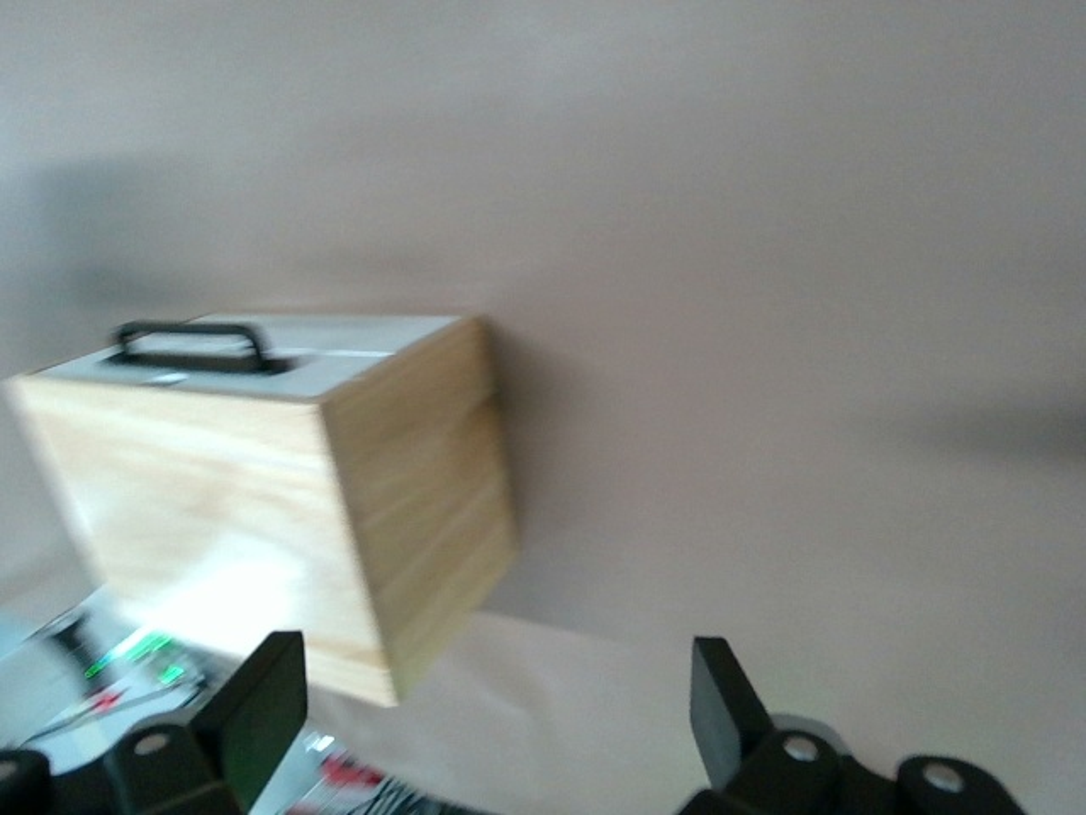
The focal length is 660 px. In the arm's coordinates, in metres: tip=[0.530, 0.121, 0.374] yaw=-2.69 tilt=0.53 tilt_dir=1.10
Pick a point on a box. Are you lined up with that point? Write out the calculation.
Box: at (311, 483)
Spot straight below the gripper: (743, 295)
Error right in the image ≈ -0.243 m
Error up in the image ≈ -0.104 m
Image right, in the arm's axes = (cos(yaw), sin(yaw)) = (cos(-2.69), sin(-2.69)) = (-0.900, -0.436)
Image up, in the arm's axes = (-sin(yaw), cos(yaw)) = (0.436, -0.900)
Move = error right · image right + error up · image up = -0.243 · (-0.900, -0.436) + (-0.104) · (0.436, -0.900) = (0.173, 0.200) m
New position = tip + move = (0.530, 0.121) + (0.173, 0.200) = (0.703, 0.321) m
Length of the move = √(0.173² + 0.200²) = 0.264 m
Lined up (within 0.02 m)? 0.264 ≥ 0.02, so no
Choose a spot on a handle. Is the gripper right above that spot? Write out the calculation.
Handle: at (255, 364)
Spot straight below the gripper: (743, 295)
Error right in the image ≈ -0.328 m
Error up in the image ≈ -0.046 m
Image right, in the arm's axes = (cos(yaw), sin(yaw)) = (cos(-2.69), sin(-2.69)) = (-0.900, -0.436)
Image up, in the arm's axes = (-sin(yaw), cos(yaw)) = (0.436, -0.900)
Move = error right · image right + error up · image up = -0.328 · (-0.900, -0.436) + (-0.046) · (0.436, -0.900) = (0.275, 0.184) m
New position = tip + move = (0.530, 0.121) + (0.275, 0.184) = (0.805, 0.305) m
Length of the move = √(0.275² + 0.184²) = 0.331 m
Lined up (within 0.02 m)? 0.331 ≥ 0.02, so no
